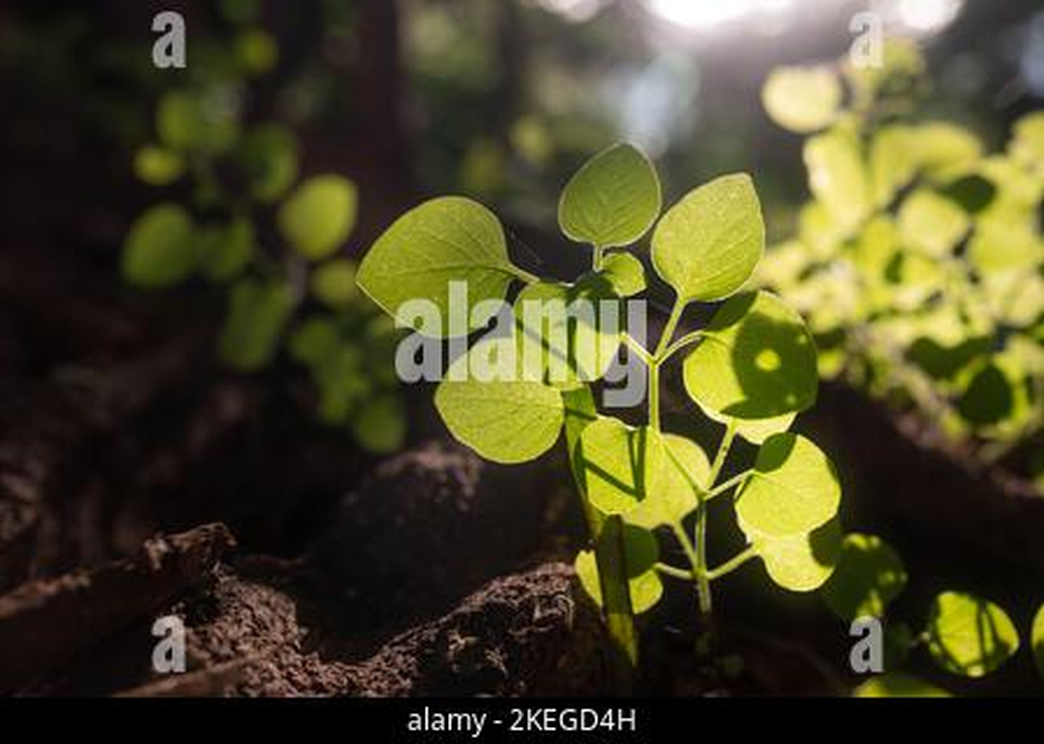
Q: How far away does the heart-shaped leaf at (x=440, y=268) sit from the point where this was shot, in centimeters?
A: Its depth is about 21.6 centimeters.
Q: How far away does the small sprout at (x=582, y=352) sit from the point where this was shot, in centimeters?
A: Its depth is about 20.9 centimeters.
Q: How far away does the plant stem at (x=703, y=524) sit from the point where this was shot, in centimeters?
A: Its depth is about 22.5 centimeters.
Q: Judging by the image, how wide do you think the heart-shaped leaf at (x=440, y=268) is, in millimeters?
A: 20 millimeters, roughly.
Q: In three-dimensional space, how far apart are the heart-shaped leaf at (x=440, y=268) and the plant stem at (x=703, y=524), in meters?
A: I get 0.058 meters.
